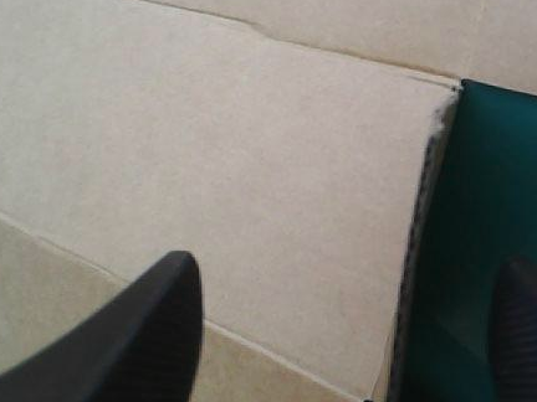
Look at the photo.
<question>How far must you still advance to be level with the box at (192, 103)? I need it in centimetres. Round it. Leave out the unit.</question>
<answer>13</answer>
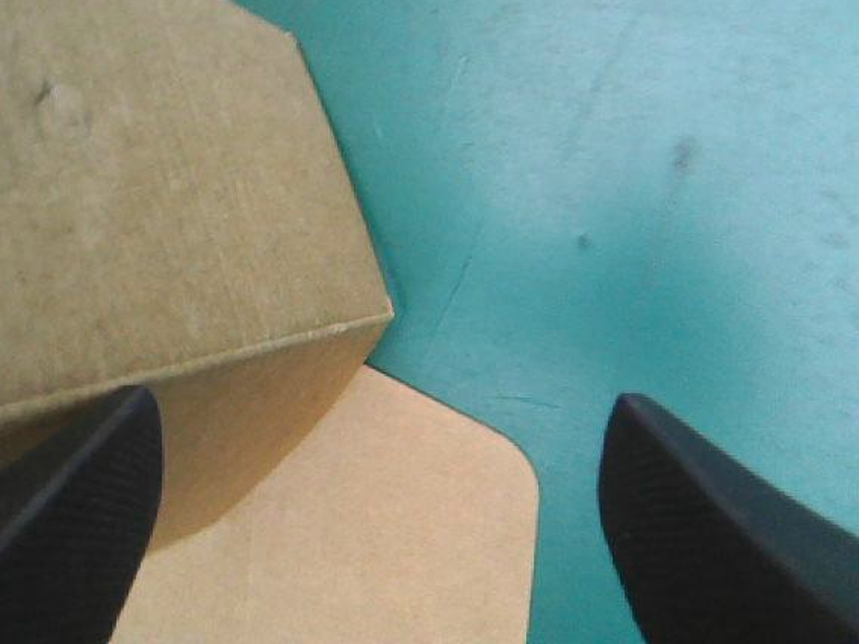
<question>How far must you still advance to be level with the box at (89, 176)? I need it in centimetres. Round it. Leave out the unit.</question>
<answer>3</answer>
